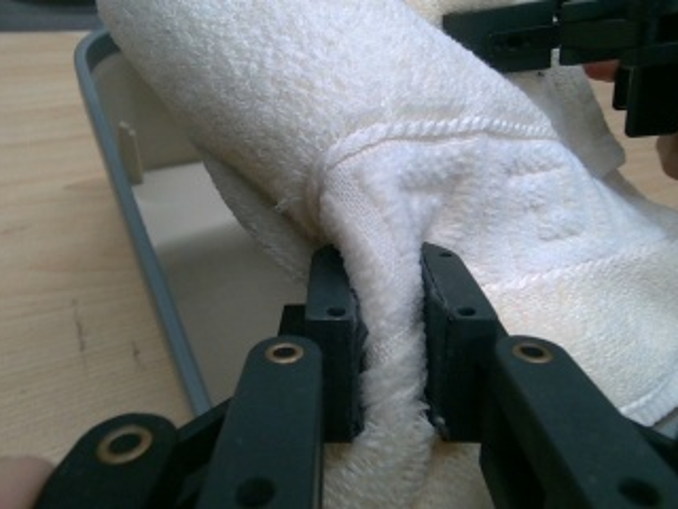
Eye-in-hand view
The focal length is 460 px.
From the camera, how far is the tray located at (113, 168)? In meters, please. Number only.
0.161

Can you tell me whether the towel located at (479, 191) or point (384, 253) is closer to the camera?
point (384, 253)

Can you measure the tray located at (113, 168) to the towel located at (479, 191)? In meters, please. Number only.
0.124

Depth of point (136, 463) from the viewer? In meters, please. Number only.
0.054

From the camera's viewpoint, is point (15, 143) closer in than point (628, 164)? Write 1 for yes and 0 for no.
1

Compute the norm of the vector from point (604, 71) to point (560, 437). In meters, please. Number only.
0.198

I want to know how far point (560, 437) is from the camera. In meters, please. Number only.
0.054

